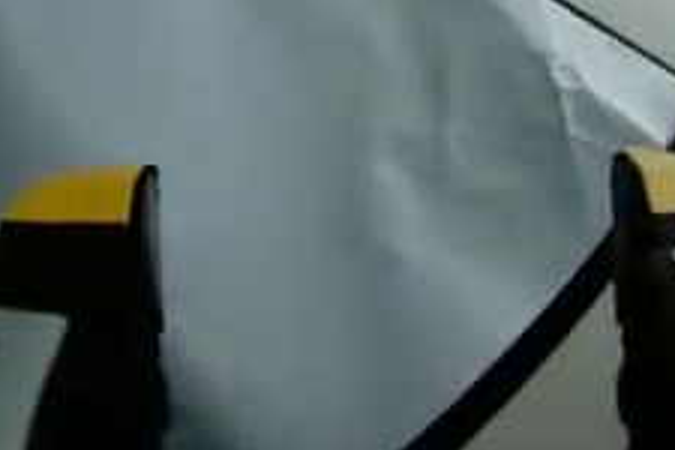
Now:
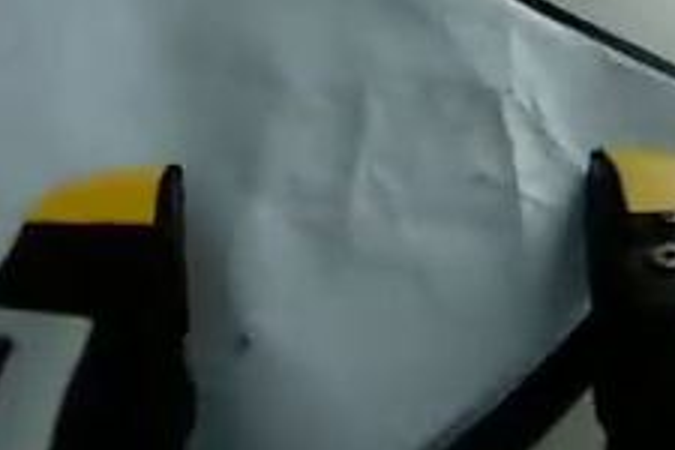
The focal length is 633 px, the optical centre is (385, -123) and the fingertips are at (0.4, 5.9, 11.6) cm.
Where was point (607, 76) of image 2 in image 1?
[607, 62]
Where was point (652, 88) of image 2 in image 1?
[639, 74]
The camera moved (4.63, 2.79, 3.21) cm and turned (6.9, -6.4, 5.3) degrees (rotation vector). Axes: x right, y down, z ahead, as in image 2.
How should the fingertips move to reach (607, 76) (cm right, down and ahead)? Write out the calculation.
Same point in image 1: (607, 62)
Lens distortion: too large to triangulate
Depth by eye ≈ 14.0 cm
Right of the camera ≈ 5.3 cm
Down from the camera ≈ 4.8 cm
From the fingertips = (right, down, depth) - fingertips = (5.3, 4.8, 14.0) - (0.4, 5.9, 11.6) = (4.9, -1.1, 2.4) cm
Between the fingers? no
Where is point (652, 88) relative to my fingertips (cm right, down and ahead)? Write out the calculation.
Same point in image 1: (639, 74)
Lens distortion: too large to triangulate
Depth by eye ≈ 13.6 cm
Right of the camera ≈ 6.4 cm
Down from the camera ≈ 5.1 cm
From the fingertips = (right, down, depth) - fingertips = (6.4, 5.1, 13.6) - (0.4, 5.9, 11.6) = (6.0, -0.8, 2.0) cm
Between the fingers? no
